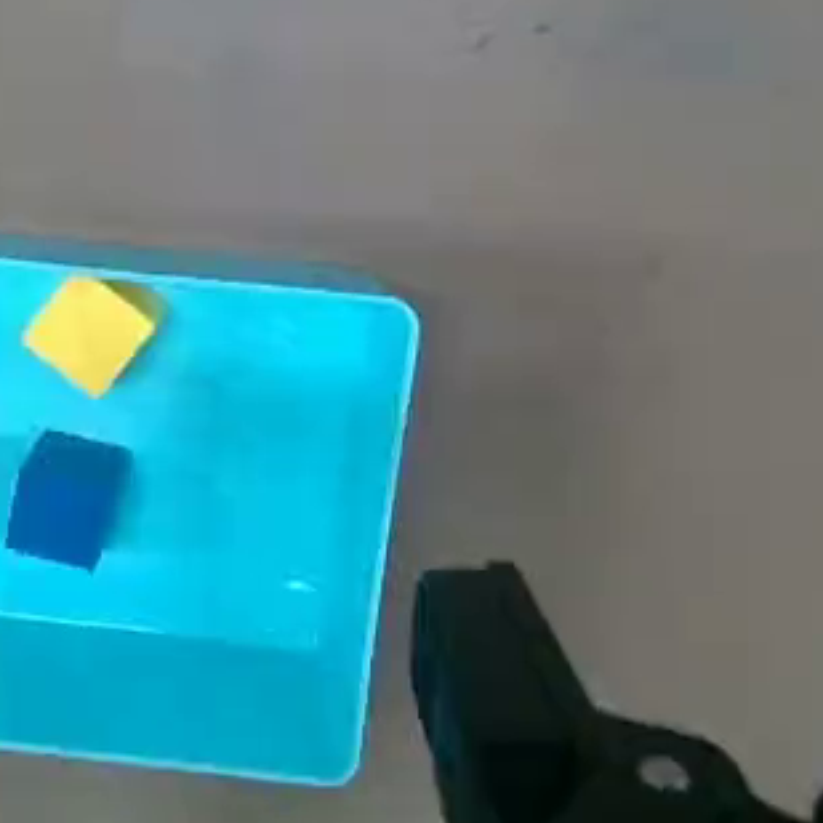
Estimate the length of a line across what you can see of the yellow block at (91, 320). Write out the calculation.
Real size: about 5.0 cm
Edge pixels: (56, 293), (137, 357)
Size in the image = sqrt((137 - 56)^2 + (357 - 293)^2) = 103 px
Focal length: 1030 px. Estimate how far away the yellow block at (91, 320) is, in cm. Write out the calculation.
Depth = focal length * real size / size in the image = 1030 * 5.0 / 103 = 50.0 cm
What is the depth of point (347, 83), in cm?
52.3
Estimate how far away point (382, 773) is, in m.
0.597
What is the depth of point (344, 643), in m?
0.535
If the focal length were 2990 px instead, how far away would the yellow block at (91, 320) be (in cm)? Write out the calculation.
Depth = focal length * real size / size in the image = 2990 * 5.0 / 103 = 145.1 cm
